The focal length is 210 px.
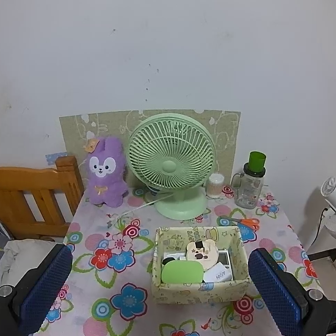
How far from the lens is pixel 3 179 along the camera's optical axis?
0.684 m

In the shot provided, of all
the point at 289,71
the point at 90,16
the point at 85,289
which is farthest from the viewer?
the point at 289,71

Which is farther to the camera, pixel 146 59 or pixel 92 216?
pixel 92 216

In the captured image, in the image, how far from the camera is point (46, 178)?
69.3 cm

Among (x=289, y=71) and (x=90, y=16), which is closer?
(x=90, y=16)

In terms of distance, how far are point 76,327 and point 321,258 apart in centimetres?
164.2

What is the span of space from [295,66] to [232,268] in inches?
25.68

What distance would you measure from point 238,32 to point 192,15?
0.471 feet

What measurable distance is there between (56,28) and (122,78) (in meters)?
0.273

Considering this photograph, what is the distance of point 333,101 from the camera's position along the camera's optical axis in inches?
24.19

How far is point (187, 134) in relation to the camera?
1.481 feet

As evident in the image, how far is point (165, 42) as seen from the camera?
20.92 inches

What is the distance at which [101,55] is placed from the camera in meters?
0.538

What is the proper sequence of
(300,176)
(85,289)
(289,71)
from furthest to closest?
1. (300,176)
2. (289,71)
3. (85,289)

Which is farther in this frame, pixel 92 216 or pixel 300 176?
pixel 300 176

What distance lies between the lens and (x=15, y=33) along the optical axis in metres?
0.446

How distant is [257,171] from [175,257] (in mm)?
347

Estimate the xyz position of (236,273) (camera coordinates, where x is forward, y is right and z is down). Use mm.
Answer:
(416, 157, 232)

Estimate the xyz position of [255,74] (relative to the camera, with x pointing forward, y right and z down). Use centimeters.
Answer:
(58.2, 27.5, -30.0)

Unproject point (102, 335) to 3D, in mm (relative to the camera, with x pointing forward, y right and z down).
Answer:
(321, -132, 340)

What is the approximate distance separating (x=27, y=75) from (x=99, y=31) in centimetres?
27.4

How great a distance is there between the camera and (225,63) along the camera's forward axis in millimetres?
568

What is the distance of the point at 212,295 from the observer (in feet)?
1.179
